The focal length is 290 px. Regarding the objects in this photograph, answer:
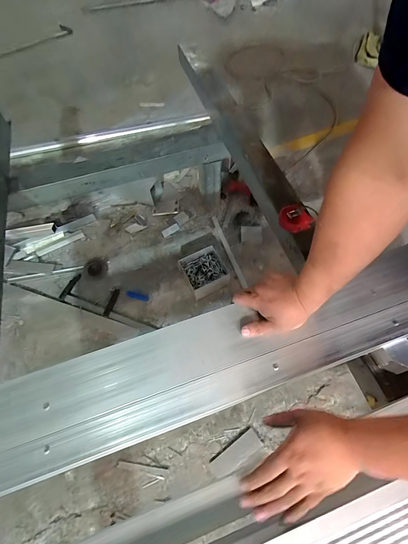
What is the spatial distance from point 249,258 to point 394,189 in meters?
0.935

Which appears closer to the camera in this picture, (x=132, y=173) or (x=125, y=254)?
(x=132, y=173)

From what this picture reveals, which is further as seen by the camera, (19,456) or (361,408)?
(361,408)

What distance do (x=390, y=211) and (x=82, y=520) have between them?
1.047 metres

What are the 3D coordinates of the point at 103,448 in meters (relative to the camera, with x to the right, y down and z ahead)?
(-0.144, 0.253, 0.411)

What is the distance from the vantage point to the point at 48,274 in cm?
118.5

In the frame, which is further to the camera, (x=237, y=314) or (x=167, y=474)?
(x=167, y=474)

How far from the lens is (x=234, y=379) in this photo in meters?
0.449

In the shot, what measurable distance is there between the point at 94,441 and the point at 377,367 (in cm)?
51.1

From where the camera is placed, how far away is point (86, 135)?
153.1 centimetres

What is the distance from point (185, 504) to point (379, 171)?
497 mm

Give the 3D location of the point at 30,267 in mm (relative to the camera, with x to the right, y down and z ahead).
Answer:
(-725, -17, 1197)

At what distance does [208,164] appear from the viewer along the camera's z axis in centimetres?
109.1

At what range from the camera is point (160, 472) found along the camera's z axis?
33.03 inches

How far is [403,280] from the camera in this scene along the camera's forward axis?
0.525 metres

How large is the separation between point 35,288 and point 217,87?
3.887 ft

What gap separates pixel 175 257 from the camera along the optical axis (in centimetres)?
120.8

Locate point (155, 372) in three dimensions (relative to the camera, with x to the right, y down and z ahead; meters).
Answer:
(-0.077, 0.159, 0.455)

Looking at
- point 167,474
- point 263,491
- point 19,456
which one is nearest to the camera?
point 263,491

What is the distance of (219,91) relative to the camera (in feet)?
4.369

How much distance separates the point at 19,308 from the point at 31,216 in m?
0.487

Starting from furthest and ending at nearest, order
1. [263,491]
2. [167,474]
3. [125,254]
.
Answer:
[125,254] → [167,474] → [263,491]

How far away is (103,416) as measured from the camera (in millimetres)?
431
